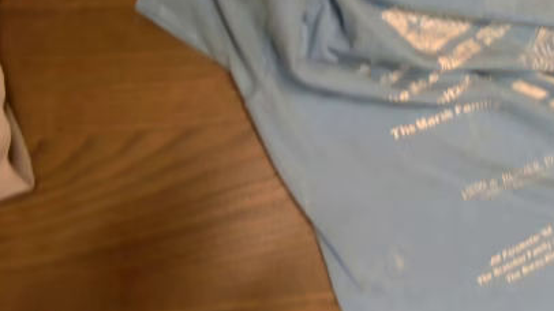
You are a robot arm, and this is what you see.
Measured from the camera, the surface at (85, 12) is 12.2 inches away.
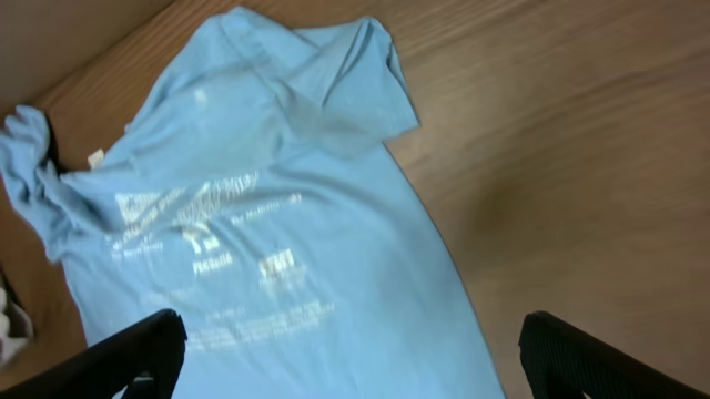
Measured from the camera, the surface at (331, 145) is 13.8 inches away.
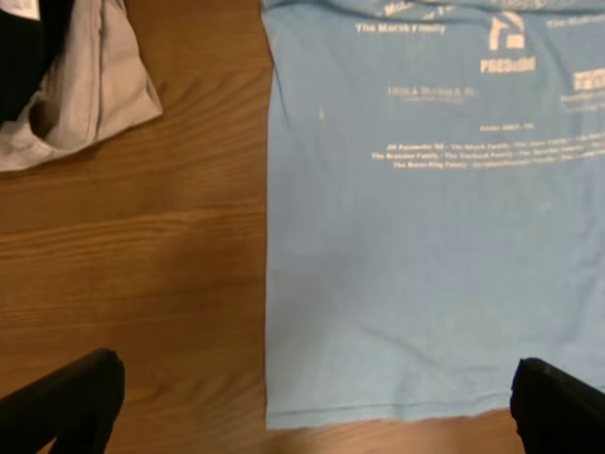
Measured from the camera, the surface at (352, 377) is 15.7 inches away.
